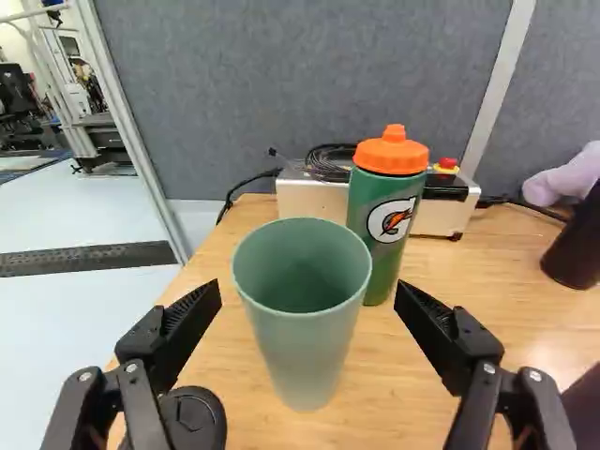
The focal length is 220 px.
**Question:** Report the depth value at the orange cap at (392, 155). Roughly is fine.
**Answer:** 19 centimeters

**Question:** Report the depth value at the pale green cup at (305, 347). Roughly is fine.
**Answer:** 13 centimeters

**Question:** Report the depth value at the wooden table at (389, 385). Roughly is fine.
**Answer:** 23 centimeters

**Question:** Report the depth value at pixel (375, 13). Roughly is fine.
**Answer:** 41 centimeters

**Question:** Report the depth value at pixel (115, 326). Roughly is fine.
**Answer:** 104 centimeters

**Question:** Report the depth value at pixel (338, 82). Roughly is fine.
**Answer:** 48 centimeters

